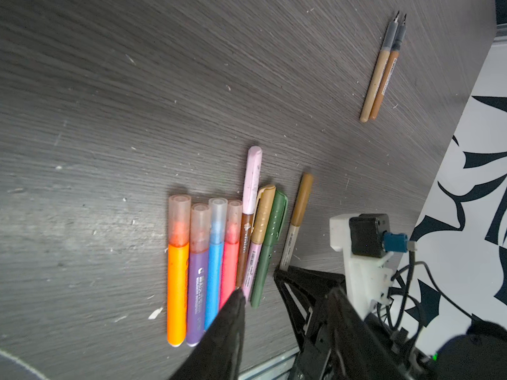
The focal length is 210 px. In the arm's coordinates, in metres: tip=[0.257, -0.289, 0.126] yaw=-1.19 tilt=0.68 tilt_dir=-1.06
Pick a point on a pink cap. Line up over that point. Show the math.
Pink cap: at (255, 153)
Where the gripper would land: (201, 210)
Offset right in the image ≈ 0.051 m
Offset up in the image ≈ 0.035 m
Image right, in the arm's axes = (cos(yaw), sin(yaw)) = (cos(-1.19), sin(-1.19)) = (0.372, -0.928)
Image up, in the arm's axes = (-sin(yaw), cos(yaw)) = (0.928, 0.372)
Move = offset right · image right + offset up · image up = 0.051 · (0.372, -0.928) + 0.035 · (0.928, 0.372) = (0.051, -0.034) m
Target = tip + move = (0.257, -0.289) + (0.051, -0.034) = (0.308, -0.323) m
Length of the move = √(0.051² + (-0.034)²) = 0.061 m
Lined up before moving (within 0.02 m)? 0.061 ≥ 0.02, so no
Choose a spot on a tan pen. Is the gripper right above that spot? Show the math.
Tan pen: at (401, 32)
Where the gripper would land: (201, 210)
Offset right in the image ≈ 0.269 m
Offset up in the image ≈ 0.147 m
Image right, in the arm's axes = (cos(yaw), sin(yaw)) = (cos(-1.19), sin(-1.19)) = (0.372, -0.928)
Image up, in the arm's axes = (-sin(yaw), cos(yaw)) = (0.928, 0.372)
Move = offset right · image right + offset up · image up = 0.269 · (0.372, -0.928) + 0.147 · (0.928, 0.372) = (0.236, -0.195) m
Target = tip + move = (0.257, -0.289) + (0.236, -0.195) = (0.493, -0.484) m
Length of the move = √(0.236² + (-0.195)²) = 0.306 m
Lined up (within 0.02 m)? 0.306 ≥ 0.02, so no
